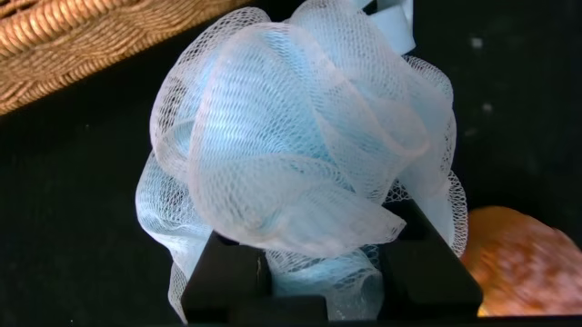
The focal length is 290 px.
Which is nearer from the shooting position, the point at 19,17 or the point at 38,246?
the point at 19,17

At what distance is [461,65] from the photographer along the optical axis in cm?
16.2

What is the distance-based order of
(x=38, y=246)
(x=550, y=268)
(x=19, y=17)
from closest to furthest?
(x=19, y=17) < (x=550, y=268) < (x=38, y=246)

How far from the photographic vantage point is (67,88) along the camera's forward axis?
16.2 cm

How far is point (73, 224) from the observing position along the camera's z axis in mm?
181

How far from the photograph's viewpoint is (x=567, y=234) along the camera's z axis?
18.7 centimetres

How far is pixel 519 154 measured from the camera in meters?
0.17

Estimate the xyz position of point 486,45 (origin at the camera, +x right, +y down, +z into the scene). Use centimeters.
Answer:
(11.0, -6.4, 15.9)

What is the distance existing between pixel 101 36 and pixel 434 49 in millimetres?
163

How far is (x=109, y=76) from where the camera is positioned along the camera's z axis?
0.526 feet

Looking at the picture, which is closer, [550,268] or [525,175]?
[550,268]

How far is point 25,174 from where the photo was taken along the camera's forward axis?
6.85 inches

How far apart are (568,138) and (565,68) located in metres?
0.04

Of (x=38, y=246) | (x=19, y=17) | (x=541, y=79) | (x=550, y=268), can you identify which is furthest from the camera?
(x=38, y=246)

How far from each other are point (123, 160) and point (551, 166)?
0.841 ft

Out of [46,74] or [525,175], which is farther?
[525,175]

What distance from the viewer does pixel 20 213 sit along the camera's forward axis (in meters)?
0.18

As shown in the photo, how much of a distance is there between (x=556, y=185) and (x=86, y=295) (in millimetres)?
308

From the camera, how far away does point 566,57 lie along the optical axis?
6.34 inches

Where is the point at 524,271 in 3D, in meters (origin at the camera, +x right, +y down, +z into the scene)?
(0.117, 0.053, 0.142)

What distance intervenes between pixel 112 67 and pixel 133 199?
0.08 meters

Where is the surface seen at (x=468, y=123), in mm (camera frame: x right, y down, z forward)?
(107, -22, 170)

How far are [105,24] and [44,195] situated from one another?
0.12 metres
